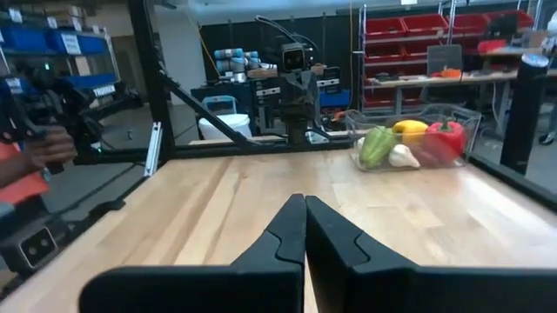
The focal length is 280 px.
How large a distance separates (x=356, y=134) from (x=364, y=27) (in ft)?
12.308

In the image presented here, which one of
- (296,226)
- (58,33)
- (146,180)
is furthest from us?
(58,33)

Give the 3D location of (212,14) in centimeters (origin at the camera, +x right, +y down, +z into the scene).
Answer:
(-99.1, -205.5, 404.1)

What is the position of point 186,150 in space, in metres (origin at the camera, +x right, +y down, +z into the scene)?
(-0.271, -0.019, 0.806)

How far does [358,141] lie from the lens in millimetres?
649

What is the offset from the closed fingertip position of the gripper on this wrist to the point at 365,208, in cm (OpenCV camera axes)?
(12.6, 6.5, 35.6)

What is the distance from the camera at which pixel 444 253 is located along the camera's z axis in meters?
0.348

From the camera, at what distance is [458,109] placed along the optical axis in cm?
62.9

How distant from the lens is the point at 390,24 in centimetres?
385.0

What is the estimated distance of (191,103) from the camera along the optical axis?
2.414 feet

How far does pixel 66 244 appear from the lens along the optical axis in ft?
1.406

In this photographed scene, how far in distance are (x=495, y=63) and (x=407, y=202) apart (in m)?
4.158

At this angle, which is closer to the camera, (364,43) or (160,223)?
(160,223)

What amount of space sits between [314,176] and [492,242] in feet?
1.048

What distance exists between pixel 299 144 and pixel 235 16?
3.870m

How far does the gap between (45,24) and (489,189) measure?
428.5cm

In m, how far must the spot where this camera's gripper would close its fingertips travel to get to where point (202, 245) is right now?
0.336

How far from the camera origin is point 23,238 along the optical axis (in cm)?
36.2

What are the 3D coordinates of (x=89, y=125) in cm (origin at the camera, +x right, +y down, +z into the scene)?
(-52.3, -8.7, 76.3)

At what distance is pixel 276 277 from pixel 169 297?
1.4cm

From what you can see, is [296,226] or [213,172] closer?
[296,226]

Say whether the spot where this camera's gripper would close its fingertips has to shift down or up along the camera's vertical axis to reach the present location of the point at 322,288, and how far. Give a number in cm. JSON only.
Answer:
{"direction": "down", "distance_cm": 1.8}

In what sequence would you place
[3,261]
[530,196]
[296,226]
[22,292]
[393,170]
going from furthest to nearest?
[393,170], [530,196], [3,261], [22,292], [296,226]

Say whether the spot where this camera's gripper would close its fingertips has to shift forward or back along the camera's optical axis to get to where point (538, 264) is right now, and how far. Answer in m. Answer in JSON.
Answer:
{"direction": "forward", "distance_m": 0.210}

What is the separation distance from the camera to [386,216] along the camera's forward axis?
43.5 centimetres

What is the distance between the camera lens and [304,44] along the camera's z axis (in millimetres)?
579

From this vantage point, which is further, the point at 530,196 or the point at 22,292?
the point at 530,196
